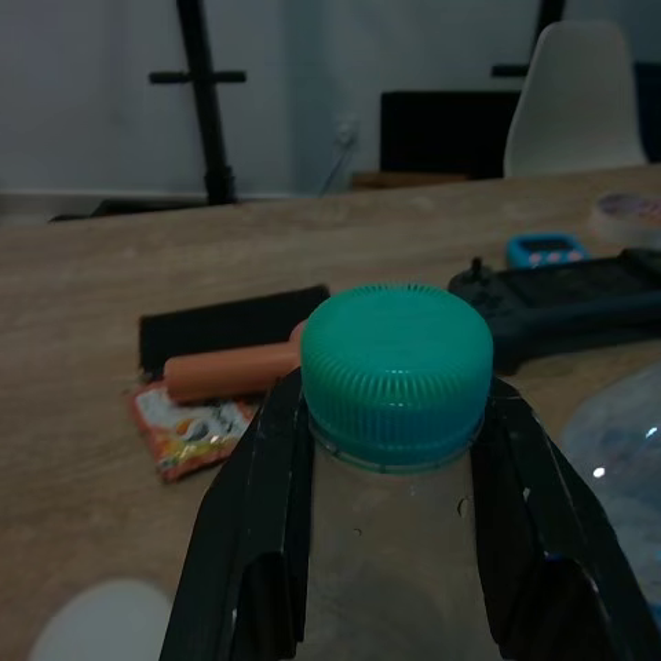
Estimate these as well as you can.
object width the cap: 0.03 metres.
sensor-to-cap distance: 0.07 metres.
